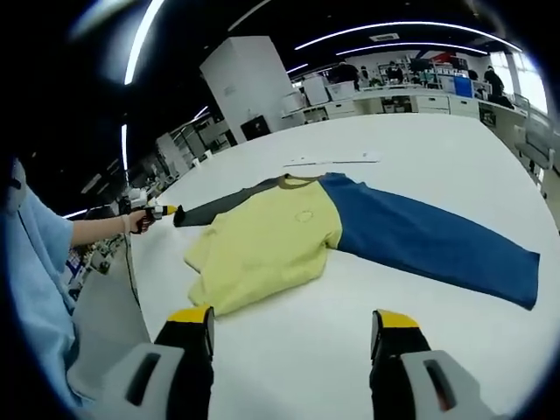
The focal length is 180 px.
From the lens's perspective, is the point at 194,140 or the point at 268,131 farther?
the point at 194,140

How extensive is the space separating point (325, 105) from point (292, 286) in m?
2.390

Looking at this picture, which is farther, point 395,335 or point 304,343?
point 304,343

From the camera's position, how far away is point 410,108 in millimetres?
3058

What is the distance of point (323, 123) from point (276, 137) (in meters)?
0.289

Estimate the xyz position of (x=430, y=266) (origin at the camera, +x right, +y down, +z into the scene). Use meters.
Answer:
(0.156, 0.047, 0.157)

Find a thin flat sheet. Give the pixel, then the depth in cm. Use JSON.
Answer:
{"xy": [332, 160], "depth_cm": 46.0}

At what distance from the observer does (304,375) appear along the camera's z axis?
0.129 metres

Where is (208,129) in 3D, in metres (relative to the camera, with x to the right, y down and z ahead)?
(-2.478, -2.880, 4.711)

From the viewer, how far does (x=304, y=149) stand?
625 mm

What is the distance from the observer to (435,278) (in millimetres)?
146

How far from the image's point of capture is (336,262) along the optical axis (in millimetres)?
221

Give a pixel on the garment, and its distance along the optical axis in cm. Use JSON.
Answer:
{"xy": [289, 241], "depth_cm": 27.5}

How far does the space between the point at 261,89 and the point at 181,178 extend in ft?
6.575

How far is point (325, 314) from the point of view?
17.5 cm

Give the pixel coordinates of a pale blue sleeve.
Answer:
(54, 234)

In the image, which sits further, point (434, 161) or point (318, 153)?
point (318, 153)

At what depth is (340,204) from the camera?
0.298 meters

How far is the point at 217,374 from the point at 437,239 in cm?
31.1

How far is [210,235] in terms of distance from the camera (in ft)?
1.261
